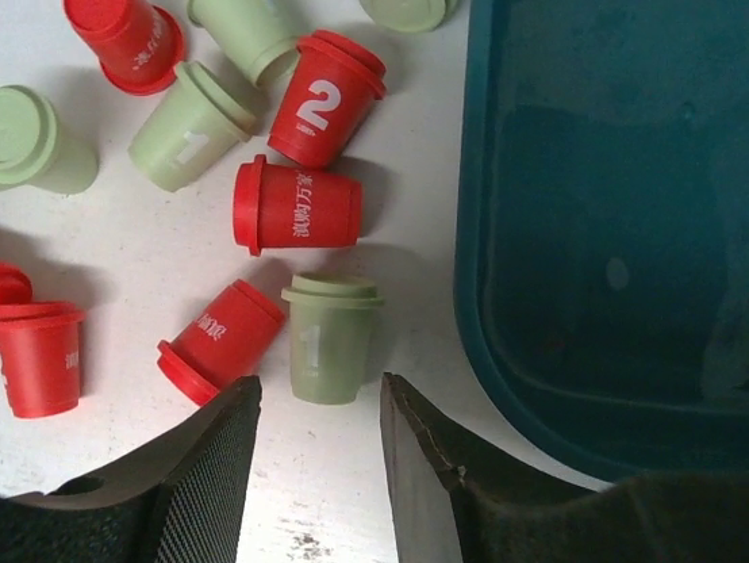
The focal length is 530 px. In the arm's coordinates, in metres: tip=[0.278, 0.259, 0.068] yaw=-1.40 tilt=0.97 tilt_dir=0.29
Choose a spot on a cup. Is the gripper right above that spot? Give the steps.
Cup: pixel (284, 209)
Where the gripper would land: (324, 388)
Offset right in the image ≈ -0.011 m
Offset up in the image ≈ 0.062 m
Image right, in the arm's axes = (cos(yaw), sin(yaw)) = (cos(-1.40), sin(-1.40)) = (0.170, -0.985)
Image up, in the arm's axes = (-sin(yaw), cos(yaw)) = (0.985, 0.170)
Move = offset right · image right + offset up · image up = -0.011 · (0.170, -0.985) + 0.062 · (0.985, 0.170) = (0.059, 0.021) m
Target = tip + move = (0.278, 0.259) + (0.059, 0.021) = (0.337, 0.280) m
Distance to move = √(0.059² + 0.021²) = 0.063 m
Lined up (within 0.02 m)? 0.063 ≥ 0.02, so no
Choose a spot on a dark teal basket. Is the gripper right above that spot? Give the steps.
Dark teal basket: pixel (603, 267)
Where the gripper would land: (324, 388)
Offset right in the image ≈ 0.100 m
Offset up in the image ≈ 0.044 m
Image right, in the arm's axes = (cos(yaw), sin(yaw)) = (cos(-1.40), sin(-1.40)) = (0.170, -0.985)
Image up, in the arm's axes = (-sin(yaw), cos(yaw)) = (0.985, 0.170)
Move = offset right · image right + offset up · image up = 0.100 · (0.170, -0.985) + 0.044 · (0.985, 0.170) = (0.060, -0.091) m
Target = tip + move = (0.278, 0.259) + (0.060, -0.091) = (0.338, 0.168) m
Distance to move = √(0.060² + (-0.091)²) = 0.109 m
Lined up (within 0.02 m)? 0.109 ≥ 0.02, so no
